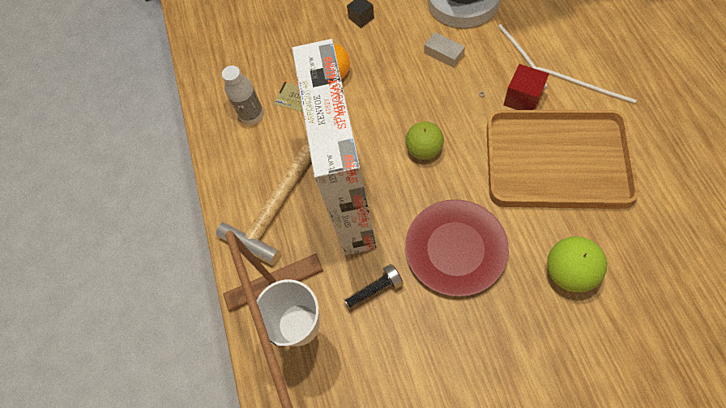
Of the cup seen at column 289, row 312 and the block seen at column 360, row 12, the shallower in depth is the cup.
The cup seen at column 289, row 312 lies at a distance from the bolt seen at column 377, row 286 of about 14.4 centimetres.
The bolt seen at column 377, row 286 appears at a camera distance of 79.8 centimetres.
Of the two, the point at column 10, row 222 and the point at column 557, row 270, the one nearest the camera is the point at column 557, row 270.
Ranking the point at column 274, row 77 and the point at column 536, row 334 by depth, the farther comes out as the point at column 274, row 77.
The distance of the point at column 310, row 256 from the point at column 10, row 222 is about 162.7 centimetres.
